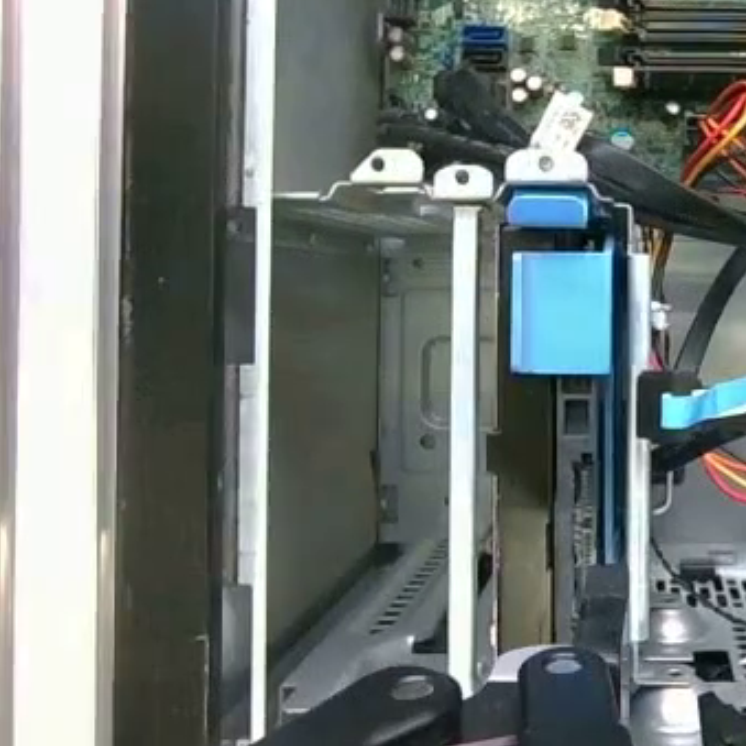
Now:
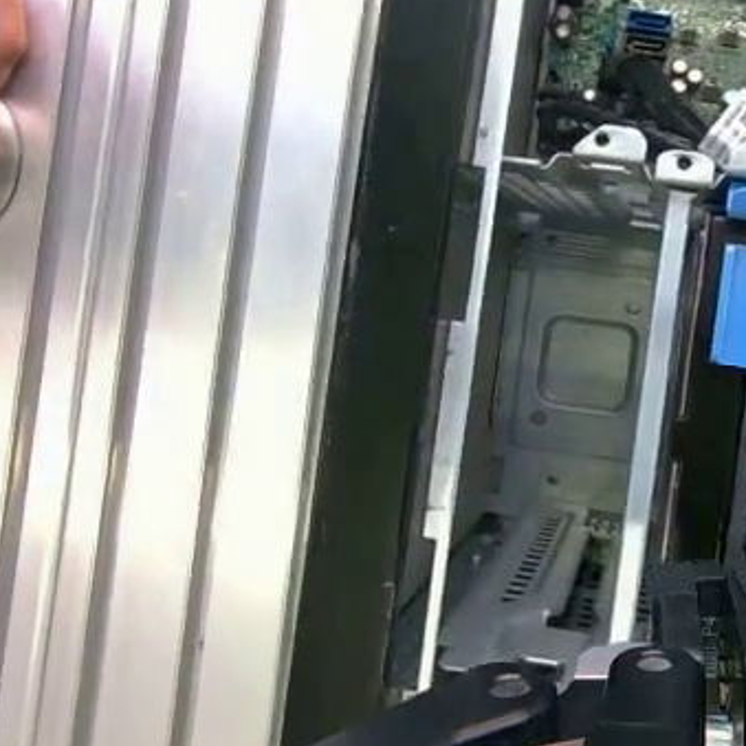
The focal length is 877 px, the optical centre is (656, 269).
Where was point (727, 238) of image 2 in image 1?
[516, 247]
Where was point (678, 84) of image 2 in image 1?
[518, 93]
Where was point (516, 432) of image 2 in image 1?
[405, 459]
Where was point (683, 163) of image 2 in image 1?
[461, 178]
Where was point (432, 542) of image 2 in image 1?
[248, 588]
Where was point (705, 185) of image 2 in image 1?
[485, 197]
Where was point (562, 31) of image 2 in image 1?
[396, 54]
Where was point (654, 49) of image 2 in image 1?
[492, 61]
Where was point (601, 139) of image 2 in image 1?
[377, 164]
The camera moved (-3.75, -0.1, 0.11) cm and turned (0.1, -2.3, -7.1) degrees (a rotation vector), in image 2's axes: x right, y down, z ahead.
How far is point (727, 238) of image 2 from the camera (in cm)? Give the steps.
Match in image 1: (516, 247)
Lens distortion: small
With the camera's turn undone = (516, 247) rotated by (-0.1, 2.3, 7.1) degrees = (555, 234)
Disparity in x = 555 - 727 = -172 px
Pixels from centre = 555 - 656 = -101 px
Depth = (focal length * move right - pixels from centre * move ahead) / disparity = (877 * (-3.75) - (-101) * 0.11) / (-172) = (-3288.75 - (-11.11)) / (-172) = -3277.64 / (-172) = 19.1 cm
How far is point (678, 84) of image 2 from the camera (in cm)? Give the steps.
Match in image 1: (518, 93)
Lens distortion: small
With the camera's turn undone = (518, 93) rotated by (-0.1, 2.3, 7.1) degrees = (576, 82)
Disparity in x = 576 - 678 = -102 px
Pixels from centre = 576 - 656 = -80 px
Depth = (focal length * move right - pixels from centre * move ahead) / disparity = (877 * (-3.75) - (-80) * 0.11) / (-102) = (-3288.75 - (-8.8)) / (-102) = -3279.95 / (-102) = 32.2 cm
